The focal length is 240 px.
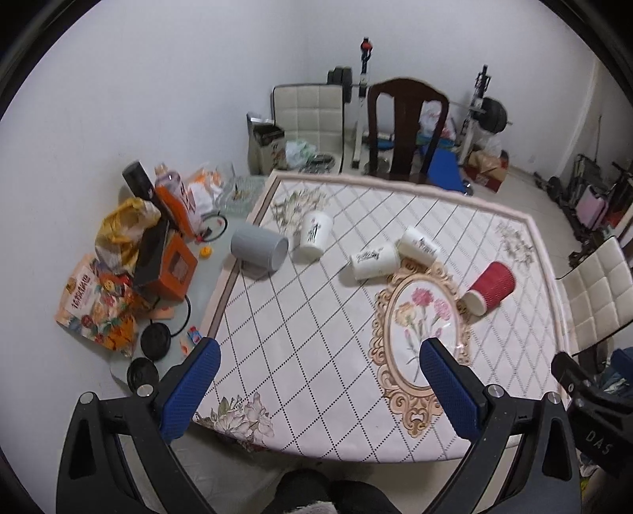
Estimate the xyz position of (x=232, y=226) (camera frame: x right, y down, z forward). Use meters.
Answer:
(-0.233, -0.112, 0.626)

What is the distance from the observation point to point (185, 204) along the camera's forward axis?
52.7cm

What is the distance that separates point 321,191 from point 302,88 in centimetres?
88.1

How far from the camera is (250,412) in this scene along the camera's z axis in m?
0.372

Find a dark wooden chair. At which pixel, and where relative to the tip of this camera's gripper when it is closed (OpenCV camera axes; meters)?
[408,130], offset (0.465, -0.743, 0.918)

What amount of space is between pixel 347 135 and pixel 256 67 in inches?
58.20

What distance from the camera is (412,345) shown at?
429 millimetres

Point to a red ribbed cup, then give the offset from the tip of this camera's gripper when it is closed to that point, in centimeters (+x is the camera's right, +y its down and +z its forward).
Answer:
(491, 288), offset (35.9, 0.7, 27.9)

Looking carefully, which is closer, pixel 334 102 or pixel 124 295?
pixel 124 295

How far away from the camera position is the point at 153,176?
1.728 feet

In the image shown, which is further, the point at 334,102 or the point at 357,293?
the point at 334,102

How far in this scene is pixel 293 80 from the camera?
137.2 cm

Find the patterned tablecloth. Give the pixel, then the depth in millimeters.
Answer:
(317, 336), 452 millimeters

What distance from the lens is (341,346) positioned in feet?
1.435

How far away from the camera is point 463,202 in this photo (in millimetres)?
640

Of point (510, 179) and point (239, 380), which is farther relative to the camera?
point (510, 179)

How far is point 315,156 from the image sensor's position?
4.219ft

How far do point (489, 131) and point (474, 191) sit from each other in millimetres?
588

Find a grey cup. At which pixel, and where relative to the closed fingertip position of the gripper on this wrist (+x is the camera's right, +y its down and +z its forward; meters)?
(259,251), offset (-0.118, -0.068, 0.351)

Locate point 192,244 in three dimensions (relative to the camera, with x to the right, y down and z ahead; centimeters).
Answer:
(-34.1, -6.3, 59.7)

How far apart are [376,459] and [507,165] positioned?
2516 mm
